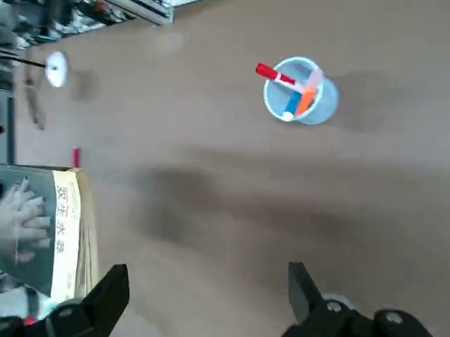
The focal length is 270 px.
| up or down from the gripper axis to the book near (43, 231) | down |
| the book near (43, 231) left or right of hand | left |
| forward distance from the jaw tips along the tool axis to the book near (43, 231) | 0.222 metres |
